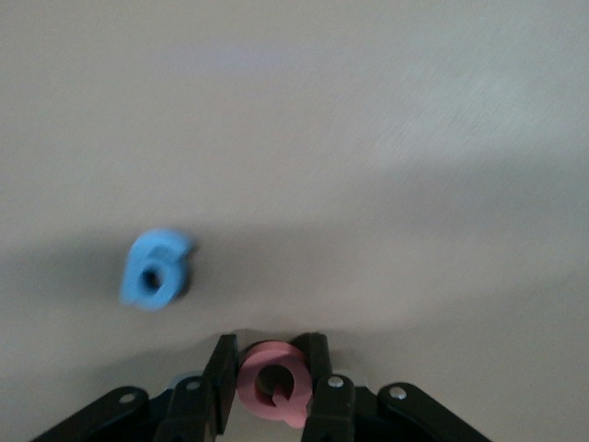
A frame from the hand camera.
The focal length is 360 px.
How far is the surface at (x=389, y=294) from me, looking through this camera? Roughly is fine.
16cm
Which is closest to the camera between the surface at (x=218, y=396) and the surface at (x=336, y=135)?
The surface at (x=218, y=396)
Calculate the distance from the surface at (x=227, y=75) to the surface at (x=218, y=396). Roughly is fine.
13cm
Report the point-to-point distance between the surface at (x=571, y=93) and the surface at (x=426, y=229). Roughly is fine.
8cm
Estimate how far the surface at (x=336, y=135) lies from the surface at (x=389, y=294) in the physical scene. Roughly is fine.
7cm
